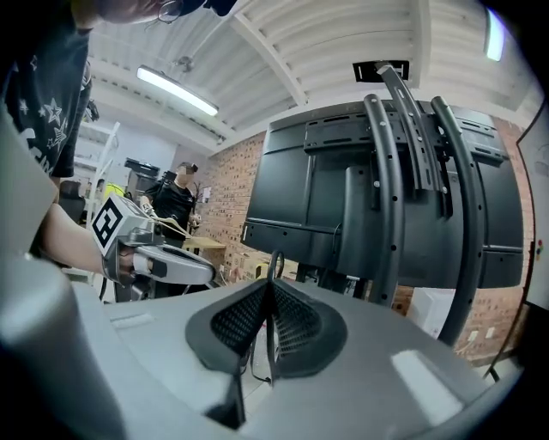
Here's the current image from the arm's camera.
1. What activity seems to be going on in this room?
People seem to be trying out or demonstrating hand-held grippers in a workshop-like room.
2. When you look at this picture and think about how far things are from the camera, which would you say is nearer, pixel <232, 101> or pixel <317, 251>?
pixel <317, 251>
3. Estimate the distance from the camera to the stand near <386, 197>. Give it in centimetres.
20.2
4. Report the depth value at pixel <211, 207>. Give it in centimetres.
207.7
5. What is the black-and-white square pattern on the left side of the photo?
A printed fiducial-style marker
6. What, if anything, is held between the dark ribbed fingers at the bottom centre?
Nothing, as far as can be seen
7. Pixel <195, 139> vs pixel <268, 289>, which is nearer the lens?
pixel <268, 289>
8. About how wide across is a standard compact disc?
About 12 centimetres
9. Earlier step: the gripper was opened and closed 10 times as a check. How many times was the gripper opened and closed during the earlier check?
It was opened and closed 10 times.
